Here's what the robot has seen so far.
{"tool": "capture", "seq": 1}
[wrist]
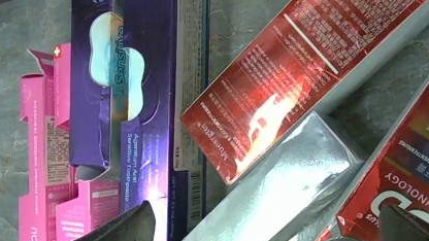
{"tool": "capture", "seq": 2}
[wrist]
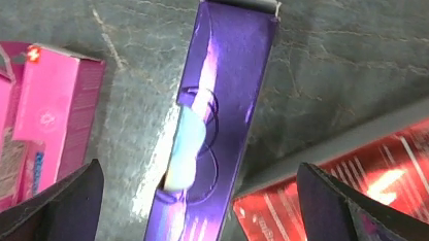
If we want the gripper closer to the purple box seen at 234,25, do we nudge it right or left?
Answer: Right
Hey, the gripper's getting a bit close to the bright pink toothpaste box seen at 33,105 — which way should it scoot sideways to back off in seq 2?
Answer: Right
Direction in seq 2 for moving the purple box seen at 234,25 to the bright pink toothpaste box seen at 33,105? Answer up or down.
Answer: Down
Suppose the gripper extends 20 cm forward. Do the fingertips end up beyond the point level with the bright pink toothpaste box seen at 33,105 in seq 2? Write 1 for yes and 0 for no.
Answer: 1
